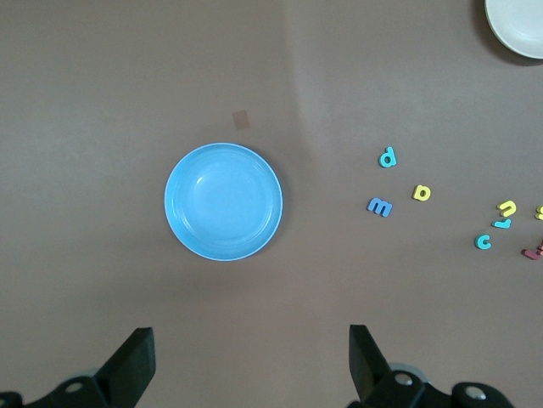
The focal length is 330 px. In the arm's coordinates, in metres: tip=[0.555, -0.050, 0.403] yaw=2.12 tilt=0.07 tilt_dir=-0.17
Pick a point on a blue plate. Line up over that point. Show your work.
Blue plate: pixel (223, 197)
Spot straight below the gripper: (278, 212)
Offset right in the image ≈ -0.094 m
Offset up in the image ≈ 0.024 m
Image right, in the arm's axes = (cos(yaw), sin(yaw)) = (cos(2.12), sin(2.12)) = (-0.522, 0.853)
Image up, in the arm's axes = (-sin(yaw), cos(yaw)) = (-0.853, -0.522)
Move = offset right × image right + offset up × image up = -0.094 × (-0.522, 0.853) + 0.024 × (-0.853, -0.522) = (0.029, -0.093) m
Goal = tip + move = (0.555, -0.050) + (0.029, -0.093) = (0.584, -0.143) m
Distance to move = √(0.029² + (-0.093)²) = 0.097 m
Lined up to begin with (within 0.02 m)? 0.097 ≥ 0.02, so no
